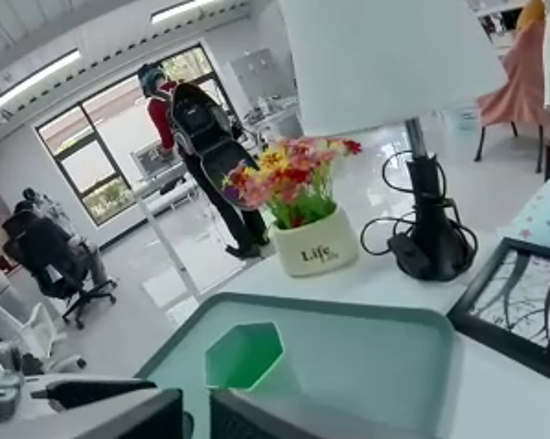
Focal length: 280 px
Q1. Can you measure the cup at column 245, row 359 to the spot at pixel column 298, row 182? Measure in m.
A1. 0.220 metres

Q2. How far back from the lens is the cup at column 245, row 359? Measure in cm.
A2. 22.1 centimetres

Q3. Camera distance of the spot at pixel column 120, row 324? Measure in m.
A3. 1.744 metres

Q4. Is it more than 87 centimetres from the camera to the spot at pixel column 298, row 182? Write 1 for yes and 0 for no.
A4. 0

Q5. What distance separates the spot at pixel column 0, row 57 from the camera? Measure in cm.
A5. 181.5 centimetres

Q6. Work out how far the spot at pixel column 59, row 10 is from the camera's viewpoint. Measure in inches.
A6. 77.5 inches

